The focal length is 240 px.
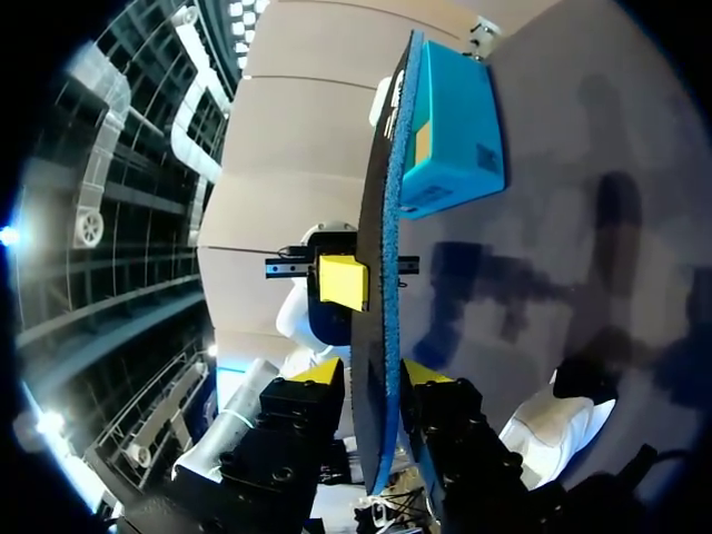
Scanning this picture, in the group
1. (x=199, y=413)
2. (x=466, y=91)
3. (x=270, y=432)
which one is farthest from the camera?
(x=199, y=413)

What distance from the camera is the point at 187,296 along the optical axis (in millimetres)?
4808

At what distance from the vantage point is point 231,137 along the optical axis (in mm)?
1345

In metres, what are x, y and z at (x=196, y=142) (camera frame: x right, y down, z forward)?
(-4.094, -3.054, 3.668)

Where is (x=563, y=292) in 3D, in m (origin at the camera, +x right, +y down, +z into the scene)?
(0.226, 0.022, 0.207)

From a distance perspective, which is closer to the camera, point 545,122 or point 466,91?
point 545,122

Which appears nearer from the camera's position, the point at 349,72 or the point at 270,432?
the point at 270,432

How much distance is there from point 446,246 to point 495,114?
0.958 ft

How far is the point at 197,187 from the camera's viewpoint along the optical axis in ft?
14.431

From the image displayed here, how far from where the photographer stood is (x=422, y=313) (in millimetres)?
559

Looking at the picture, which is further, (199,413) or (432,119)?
(199,413)

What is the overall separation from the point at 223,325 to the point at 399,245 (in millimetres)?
1735

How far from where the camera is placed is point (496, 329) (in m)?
0.314

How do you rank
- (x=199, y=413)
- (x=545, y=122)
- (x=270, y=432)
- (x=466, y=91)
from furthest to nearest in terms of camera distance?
1. (x=199, y=413)
2. (x=466, y=91)
3. (x=545, y=122)
4. (x=270, y=432)

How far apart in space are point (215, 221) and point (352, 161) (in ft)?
3.677

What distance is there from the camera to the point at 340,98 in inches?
56.26

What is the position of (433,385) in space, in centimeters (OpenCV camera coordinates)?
(2.5, 4.5, 8.5)

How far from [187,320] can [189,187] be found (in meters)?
3.663

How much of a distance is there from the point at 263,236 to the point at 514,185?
1.524m

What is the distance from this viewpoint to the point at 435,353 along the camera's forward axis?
18.69 inches

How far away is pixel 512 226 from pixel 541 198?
0.067 metres

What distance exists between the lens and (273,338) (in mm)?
1822

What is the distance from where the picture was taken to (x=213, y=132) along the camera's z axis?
416.6cm
